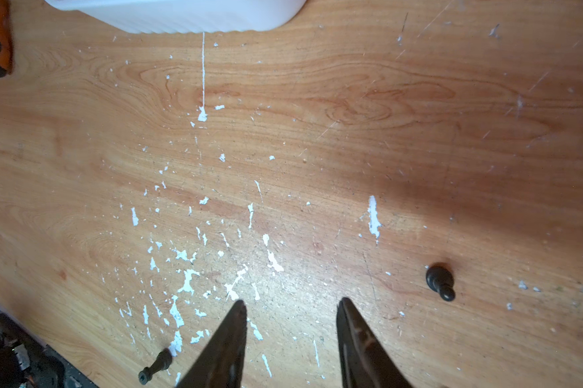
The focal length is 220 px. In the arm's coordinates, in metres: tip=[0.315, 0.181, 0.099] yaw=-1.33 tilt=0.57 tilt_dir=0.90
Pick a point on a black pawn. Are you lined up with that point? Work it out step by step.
Black pawn: at (438, 275)
Where the gripper would land: (334, 251)
Error right in the image: about 0.069 m
Error up in the image: about -0.005 m
Image right, in the arm's axes = (cos(yaw), sin(yaw)) = (cos(-1.33), sin(-1.33)) = (0.238, -0.971)
Image up, in the arm's axes = (-sin(yaw), cos(yaw)) = (0.971, 0.238)
Move = error right * image right + error up * image up = 0.069 * (0.238, -0.971) + (-0.005) * (0.971, 0.238) = (0.012, -0.068) m
New position = tip + move = (0.315, 0.181) + (0.012, -0.068) = (0.327, 0.113) m
Length of the move = sqrt(0.012^2 + (-0.068)^2) = 0.069 m
Lined up (within 0.02 m)? 0.069 >= 0.02, so no
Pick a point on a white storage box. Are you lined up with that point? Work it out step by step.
White storage box: at (148, 11)
Where the gripper would land: (334, 251)
Error right in the image: about -0.128 m
Error up in the image: about 0.167 m
Image right, in the arm's axes = (cos(yaw), sin(yaw)) = (cos(-1.33), sin(-1.33)) = (0.238, -0.971)
Image up, in the arm's axes = (-sin(yaw), cos(yaw)) = (0.971, 0.238)
Move = error right * image right + error up * image up = -0.128 * (0.238, -0.971) + 0.167 * (0.971, 0.238) = (0.132, 0.164) m
New position = tip + move = (0.315, 0.181) + (0.132, 0.164) = (0.447, 0.345) m
Length of the move = sqrt(0.132^2 + 0.164^2) = 0.211 m
Lined up (within 0.02 m)? 0.211 >= 0.02, so no
